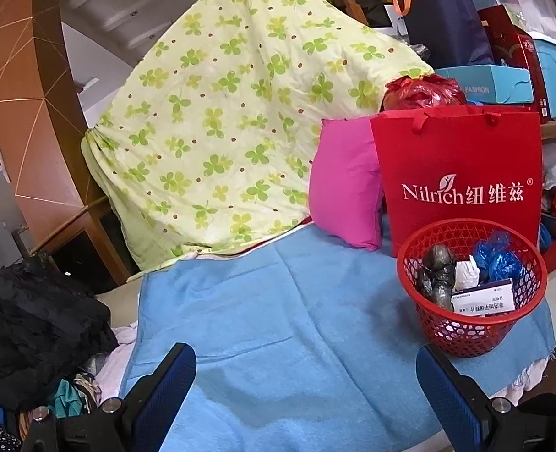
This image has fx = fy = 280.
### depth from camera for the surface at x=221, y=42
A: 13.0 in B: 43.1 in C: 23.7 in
B

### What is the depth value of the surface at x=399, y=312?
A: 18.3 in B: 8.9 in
A

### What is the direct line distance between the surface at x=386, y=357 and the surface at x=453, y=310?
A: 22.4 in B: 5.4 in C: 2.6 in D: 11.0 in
B

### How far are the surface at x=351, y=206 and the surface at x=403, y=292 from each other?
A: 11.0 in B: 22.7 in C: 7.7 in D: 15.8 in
A

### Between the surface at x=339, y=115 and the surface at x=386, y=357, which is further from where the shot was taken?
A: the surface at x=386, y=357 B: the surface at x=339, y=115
B

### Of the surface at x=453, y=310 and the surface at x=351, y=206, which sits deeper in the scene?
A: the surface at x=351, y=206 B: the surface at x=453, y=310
A

